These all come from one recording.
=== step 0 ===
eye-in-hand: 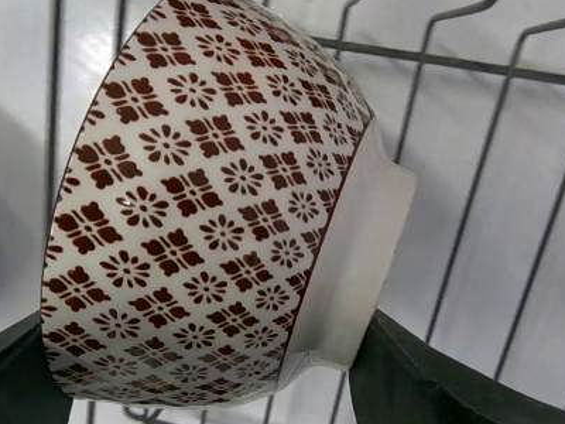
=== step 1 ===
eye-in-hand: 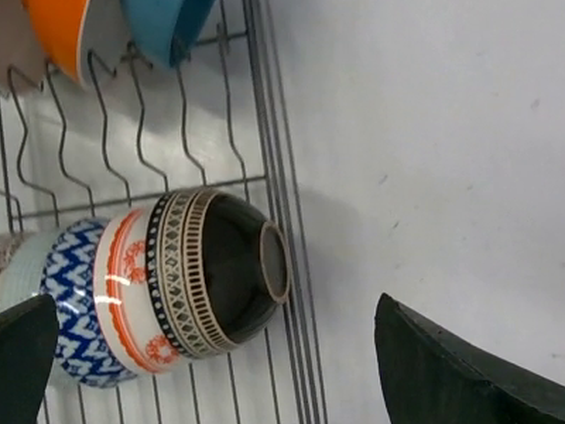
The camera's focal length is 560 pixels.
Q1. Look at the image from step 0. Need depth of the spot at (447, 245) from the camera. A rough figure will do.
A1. 245mm

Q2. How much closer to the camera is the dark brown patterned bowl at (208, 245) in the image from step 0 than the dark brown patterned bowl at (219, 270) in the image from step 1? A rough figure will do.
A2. 212mm

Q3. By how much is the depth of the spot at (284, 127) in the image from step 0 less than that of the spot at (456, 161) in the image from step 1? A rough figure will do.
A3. 315mm

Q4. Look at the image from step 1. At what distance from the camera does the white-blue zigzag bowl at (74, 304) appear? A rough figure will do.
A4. 314mm

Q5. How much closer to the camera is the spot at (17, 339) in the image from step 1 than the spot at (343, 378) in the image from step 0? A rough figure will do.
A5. 148mm

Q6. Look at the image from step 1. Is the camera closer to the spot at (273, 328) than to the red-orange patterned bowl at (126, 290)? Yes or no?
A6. No

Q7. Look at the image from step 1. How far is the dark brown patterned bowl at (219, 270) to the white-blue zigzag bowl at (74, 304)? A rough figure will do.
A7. 89mm

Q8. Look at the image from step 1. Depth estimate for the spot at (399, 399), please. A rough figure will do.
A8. 127mm

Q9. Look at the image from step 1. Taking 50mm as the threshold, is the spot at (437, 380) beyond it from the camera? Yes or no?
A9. Yes

